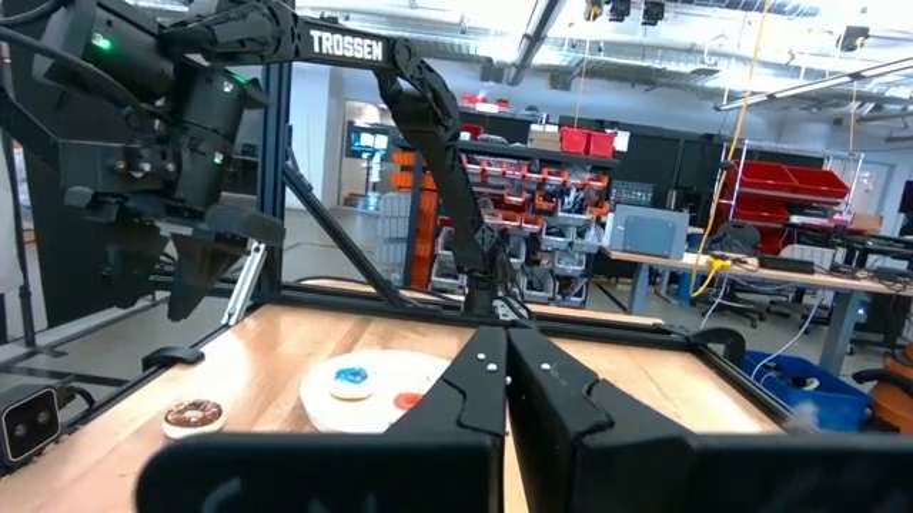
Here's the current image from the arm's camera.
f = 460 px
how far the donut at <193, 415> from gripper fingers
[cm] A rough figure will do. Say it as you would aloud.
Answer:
Forty-two centimetres
